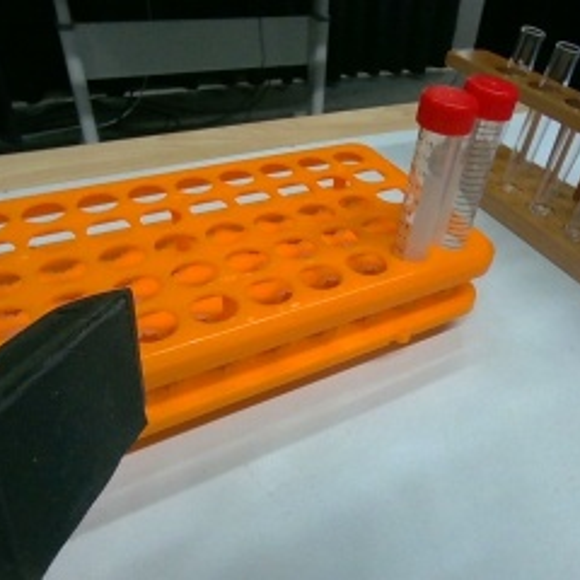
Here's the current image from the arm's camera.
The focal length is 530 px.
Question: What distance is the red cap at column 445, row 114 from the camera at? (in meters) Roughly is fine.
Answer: 0.18

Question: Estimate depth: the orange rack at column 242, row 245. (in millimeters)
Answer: 225

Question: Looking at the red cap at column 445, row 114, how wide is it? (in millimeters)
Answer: 20

